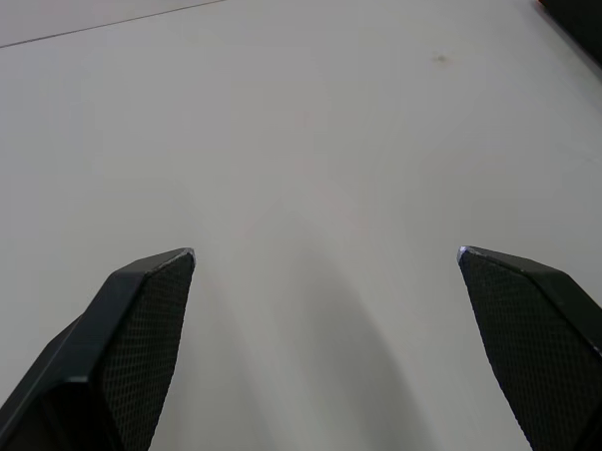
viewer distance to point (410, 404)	122 mm.
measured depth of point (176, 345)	87 mm.
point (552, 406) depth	66 mm.
